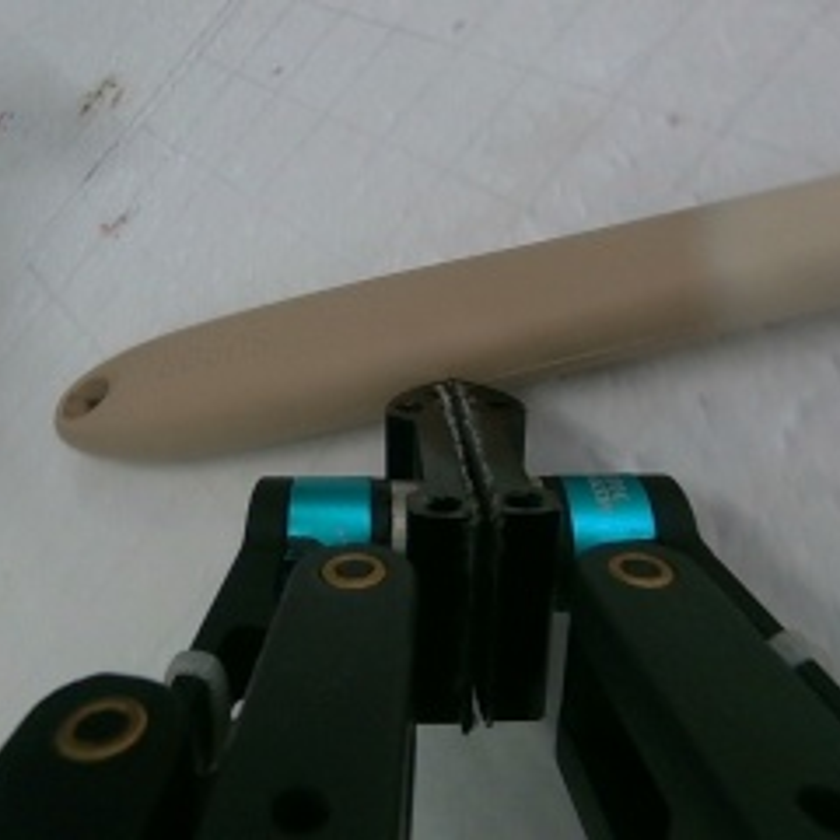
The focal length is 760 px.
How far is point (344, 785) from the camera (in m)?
0.046
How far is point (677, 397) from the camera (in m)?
0.099
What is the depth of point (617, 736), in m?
0.064
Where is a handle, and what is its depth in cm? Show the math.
Location: (607, 316)
Edge pixels: (576, 237), (606, 363)
Apparent size = sqrt((606 - 576)**2 + (363 - 237)**2) = 130 px
True size ~ 1.8 cm
Distance from the camera = focal length * true size / apparent size = 760 * 1.8 / 130 = 10.5 cm
